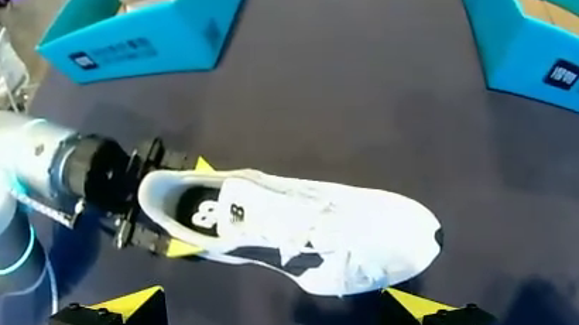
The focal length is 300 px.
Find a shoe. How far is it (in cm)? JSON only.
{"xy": [341, 239], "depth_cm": 24.2}
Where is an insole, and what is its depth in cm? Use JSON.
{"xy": [195, 208], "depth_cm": 31.5}
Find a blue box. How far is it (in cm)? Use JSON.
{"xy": [95, 43], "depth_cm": 38.4}
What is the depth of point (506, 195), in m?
0.279
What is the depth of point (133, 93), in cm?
46.5
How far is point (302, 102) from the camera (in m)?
0.377
